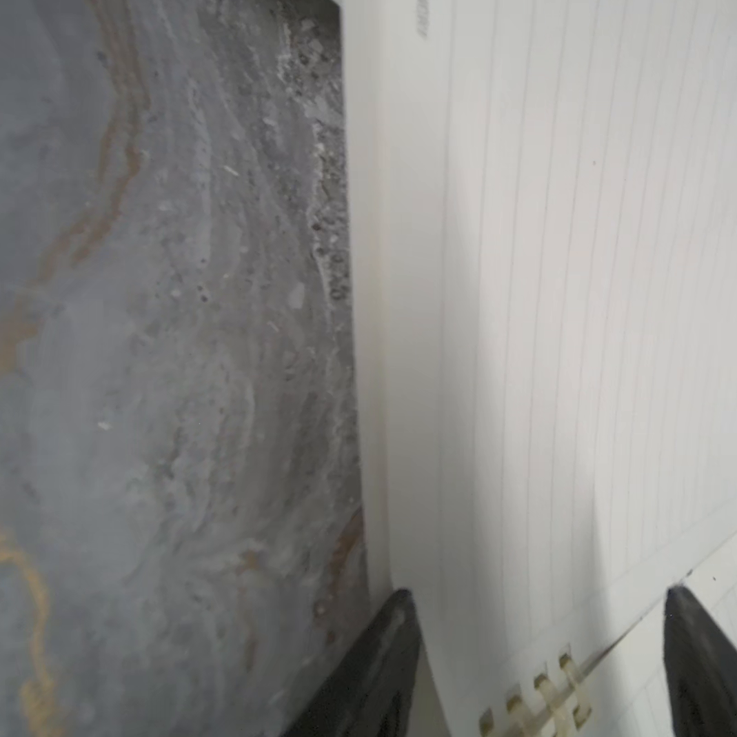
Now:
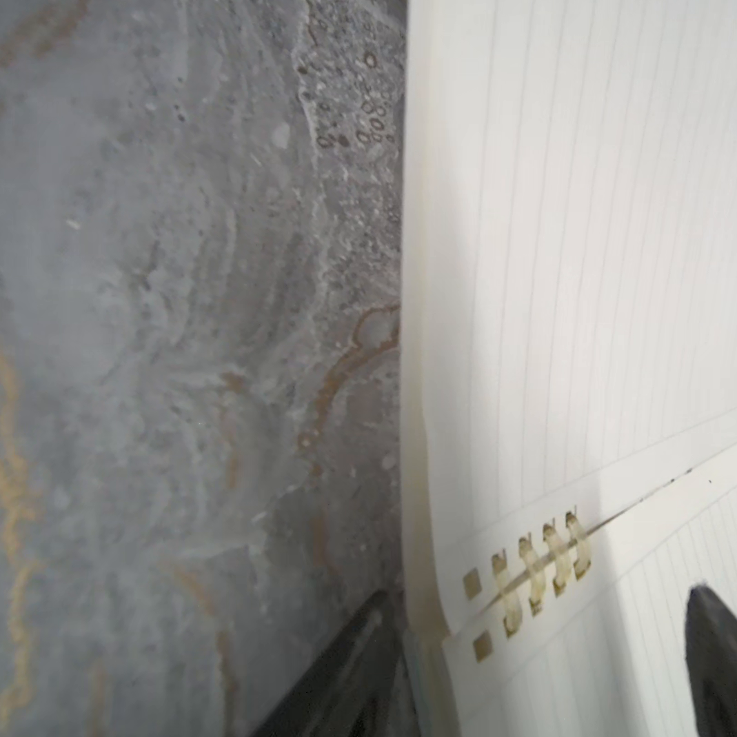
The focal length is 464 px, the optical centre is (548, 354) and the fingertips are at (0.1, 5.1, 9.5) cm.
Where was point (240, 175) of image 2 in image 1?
[258, 344]
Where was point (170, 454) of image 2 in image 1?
[191, 646]
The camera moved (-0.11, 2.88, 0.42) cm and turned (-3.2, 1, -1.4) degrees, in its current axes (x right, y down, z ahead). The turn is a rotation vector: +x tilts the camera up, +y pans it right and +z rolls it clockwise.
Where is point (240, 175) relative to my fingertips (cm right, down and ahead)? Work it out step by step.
Match in image 1: (258, 344)
Lens distortion: small
With the camera's turn undone = (258, 344) rotated by (3.2, -1, 1.4) degrees = (246, 310)
Parallax in y = 310 - 175 = 135 px
Pixels from centre = 310 - 354 = -44 px
Depth = (focal length × move down - pixels from centre × move ahead) / parallax = (464 × 2.88 - (-44) × 0.42) / 135 = (1336.32 - (-18.48)) / 135 = 1354.8 / 135 = 10.0 cm
Right of the camera ≈ -6.6 cm
Down from the camera ≈ -3.6 cm
Offset = (right, down, depth) - fingertips = (-6.6, -3.6, 10.0) - (0.1, 5.1, 9.5) = (-6.7, -8.7, 0.5) cm
If I closed now, would that point be between the fingertips? no
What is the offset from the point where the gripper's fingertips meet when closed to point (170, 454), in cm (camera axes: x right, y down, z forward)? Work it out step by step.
Match in image 1: (191, 646)
Lens distortion: small
With the camera's turn undone = (191, 646) rotated by (3.2, -1, 1.4) degrees = (183, 606)
Parallax in y = 606 - 454 = 152 px
Pixels from centre = 606 - 354 = 252 px
Depth = (focal length × move down - pixels from centre × move ahead) / parallax = (464 × 2.88 - 252 × 0.42) / 152 = (1336.32 - 105.84) / 152 = 1230.48 / 152 = 8.1 cm
Right of the camera = (x - centre x) × depth / focal length = (170 - 548) × 8.1 / 464 = -6.6 cm
Down from the camera = (y - centre y) × depth / focal length = (454 - 354) × 8.1 / 464 = 1.7 cm
Offset = (right, down, depth) - fingertips = (-6.6, 1.7, 8.1) - (0.1, 5.1, 9.5) = (-6.7, -3.4, -1.4) cm
If I closed now, would that point be between the fingertips? no
